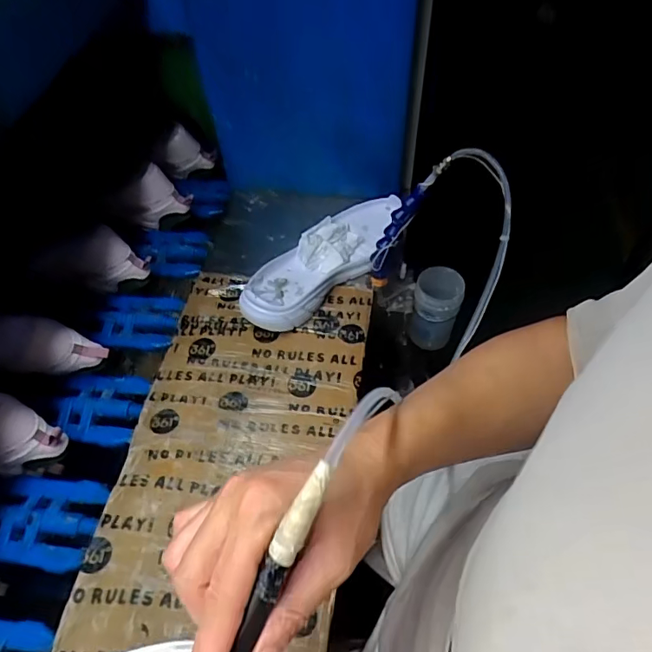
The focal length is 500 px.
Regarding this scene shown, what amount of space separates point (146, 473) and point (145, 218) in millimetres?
446

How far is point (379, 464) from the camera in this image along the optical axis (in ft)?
0.954

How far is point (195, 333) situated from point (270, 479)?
0.431 meters

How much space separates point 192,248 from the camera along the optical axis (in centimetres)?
80.3

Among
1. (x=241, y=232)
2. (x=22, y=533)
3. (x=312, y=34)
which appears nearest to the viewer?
(x=312, y=34)

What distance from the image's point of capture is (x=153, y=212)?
2.659ft

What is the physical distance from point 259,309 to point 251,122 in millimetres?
320

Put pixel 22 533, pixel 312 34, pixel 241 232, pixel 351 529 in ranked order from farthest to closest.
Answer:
pixel 241 232
pixel 22 533
pixel 312 34
pixel 351 529

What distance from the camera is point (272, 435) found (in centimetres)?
56.3

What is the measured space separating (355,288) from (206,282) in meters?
0.212

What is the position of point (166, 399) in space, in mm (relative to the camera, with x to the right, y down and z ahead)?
(-191, 87, 596)

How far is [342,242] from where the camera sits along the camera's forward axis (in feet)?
2.302

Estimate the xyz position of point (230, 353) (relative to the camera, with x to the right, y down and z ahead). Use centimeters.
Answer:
(-12.0, 3.4, 62.7)

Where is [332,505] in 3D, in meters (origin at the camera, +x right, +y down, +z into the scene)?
(0.003, 0.093, 0.259)

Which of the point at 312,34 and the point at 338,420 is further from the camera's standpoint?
the point at 338,420

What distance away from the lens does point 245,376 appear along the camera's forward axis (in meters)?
0.606

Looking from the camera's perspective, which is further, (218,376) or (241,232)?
(241,232)

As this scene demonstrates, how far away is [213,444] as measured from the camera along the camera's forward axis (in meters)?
0.555

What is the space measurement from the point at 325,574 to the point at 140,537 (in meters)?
0.314

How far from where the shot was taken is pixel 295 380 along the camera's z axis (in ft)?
1.974

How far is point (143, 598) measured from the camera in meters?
0.464

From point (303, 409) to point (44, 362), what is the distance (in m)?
0.313

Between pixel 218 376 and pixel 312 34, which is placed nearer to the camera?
pixel 312 34
